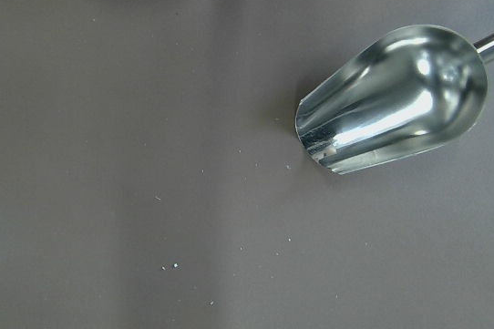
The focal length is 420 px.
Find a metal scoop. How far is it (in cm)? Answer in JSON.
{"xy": [393, 102], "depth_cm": 34.1}
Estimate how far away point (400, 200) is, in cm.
36.1
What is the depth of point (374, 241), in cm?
36.1
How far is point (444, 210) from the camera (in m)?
0.358
